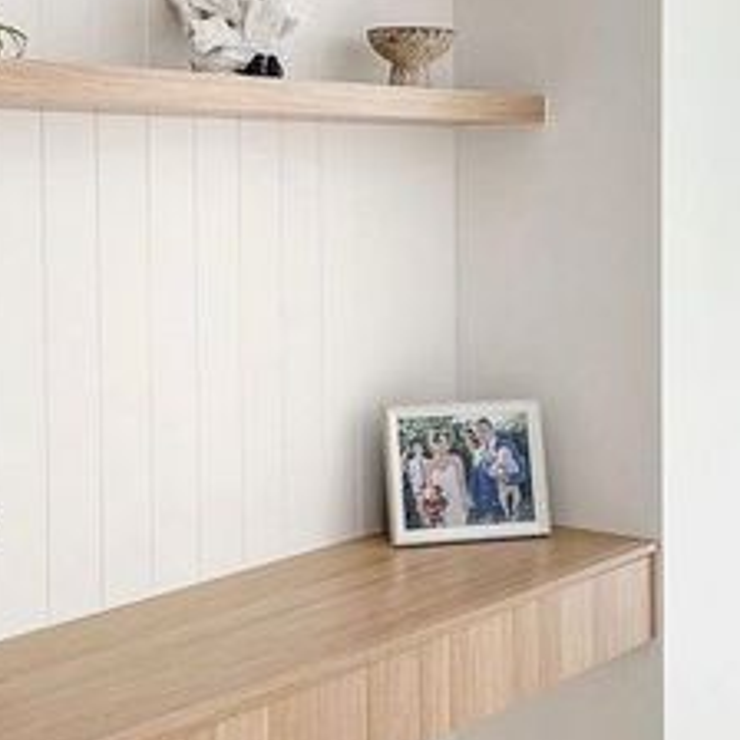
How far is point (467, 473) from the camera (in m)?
2.834
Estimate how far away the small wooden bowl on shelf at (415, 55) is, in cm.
270.5
